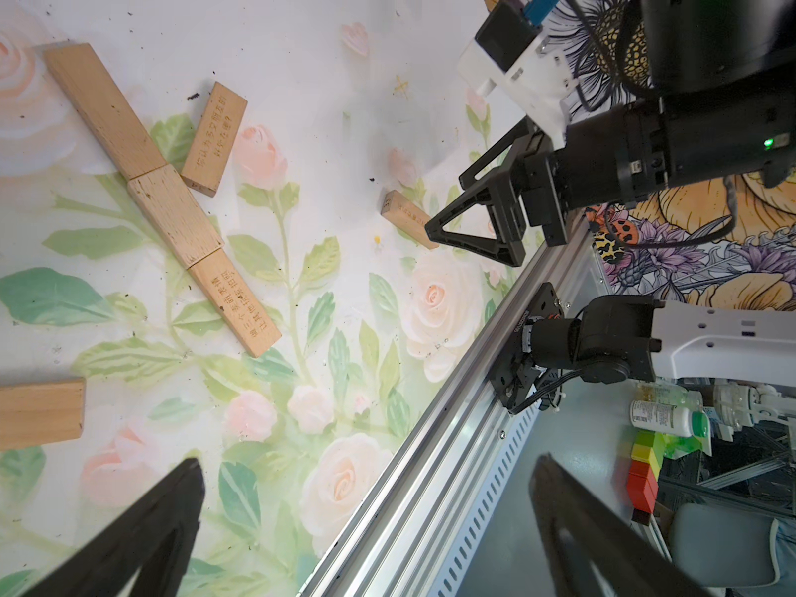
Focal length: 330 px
How much up or down, in end-effector terms, separates the jaws' aim from the wooden block at (x=210, y=150)? Reply in plain English.
In end-effector coordinates, the vertical delta from the gripper's pointing axis to the wooden block at (x=210, y=150) is 63 mm up.
Teleop check — nudging the hand 150 mm forward, would it still be short of the wooden block at (x=210, y=150)? (Y/N)
Y
so is the wooden block at (x=210, y=150) left of the tool tip or what
(Y/N)
Y
What is the distance that the fingertips are from the pale wood block at (x=217, y=276)? Reply in plain English.
The Euclidean distance from the gripper fingertips to the pale wood block at (x=217, y=276) is 183 mm.
